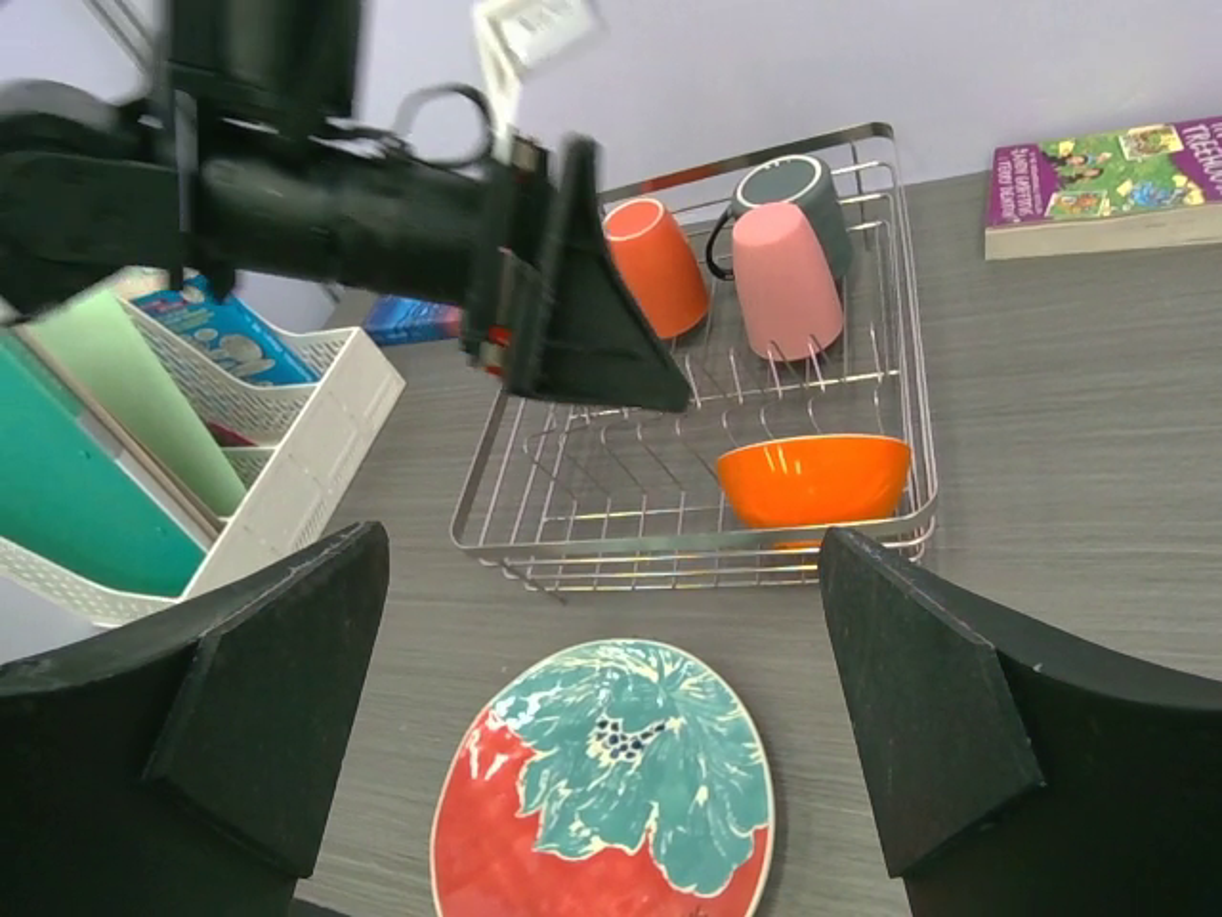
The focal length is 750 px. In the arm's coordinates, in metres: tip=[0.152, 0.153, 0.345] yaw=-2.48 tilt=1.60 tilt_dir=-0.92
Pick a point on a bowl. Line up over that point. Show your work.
Bowl: at (795, 482)
Spot straight below the gripper: (853, 897)
Error right in the picture ≈ 0.022 m (measured in the arm's xy plane; from this camera angle, the point appears left of the landing spot)
Error up in the picture ≈ 0.181 m
Picture right, in the arm's axes = (cos(yaw), sin(yaw)) = (cos(-2.48), sin(-2.48)) = (-0.789, -0.614)
Picture up, in the arm's axes = (-sin(yaw), cos(yaw)) = (0.614, -0.789)
Move = error right * picture right + error up * picture up = 0.022 * (-0.789, -0.614) + 0.181 * (0.614, -0.789) = (0.094, -0.156) m
Target = tip + move = (0.152, 0.153) + (0.094, -0.156) = (0.246, -0.003) m
Distance to move = sqrt(0.094^2 + (-0.156)^2) = 0.182 m
Lined up already (within 0.02 m)? 0.182 >= 0.02, so no
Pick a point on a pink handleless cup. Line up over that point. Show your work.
Pink handleless cup: at (783, 276)
Spot straight below the gripper: (853, 897)
Error right in the picture ≈ 0.042 m (measured in the arm's xy plane; from this camera angle, the point appears left of the landing spot)
Error up in the picture ≈ 0.380 m
Picture right, in the arm's axes = (cos(yaw), sin(yaw)) = (cos(-2.48), sin(-2.48)) = (-0.789, -0.614)
Picture up, in the arm's axes = (-sin(yaw), cos(yaw)) = (0.614, -0.789)
Move = error right * picture right + error up * picture up = 0.042 * (-0.789, -0.614) + 0.380 * (0.614, -0.789) = (0.200, -0.326) m
Target = tip + move = (0.152, 0.153) + (0.200, -0.326) = (0.352, -0.173) m
Distance to move = sqrt(0.200^2 + (-0.326)^2) = 0.382 m
Lined up already (within 0.02 m)? 0.382 >= 0.02, so no
